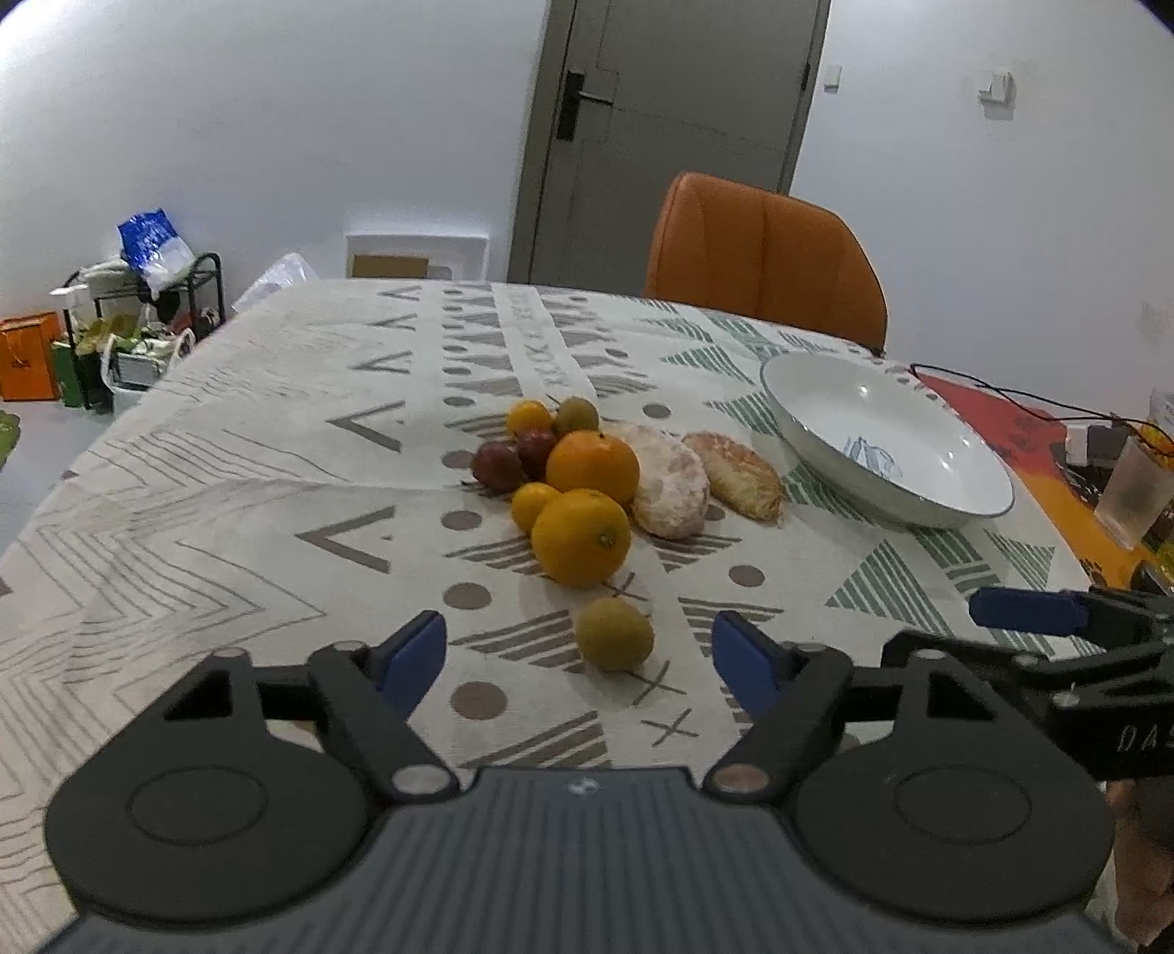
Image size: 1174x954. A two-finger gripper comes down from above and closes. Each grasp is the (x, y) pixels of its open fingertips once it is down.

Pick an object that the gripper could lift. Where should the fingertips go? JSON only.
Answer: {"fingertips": [[502, 564], [649, 572]]}

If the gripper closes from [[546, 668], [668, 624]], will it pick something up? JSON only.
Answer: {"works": true}

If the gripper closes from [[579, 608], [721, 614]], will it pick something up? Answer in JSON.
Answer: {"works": false, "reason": "slips"}

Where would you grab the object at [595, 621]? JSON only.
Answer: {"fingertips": [[529, 638], [685, 647]]}

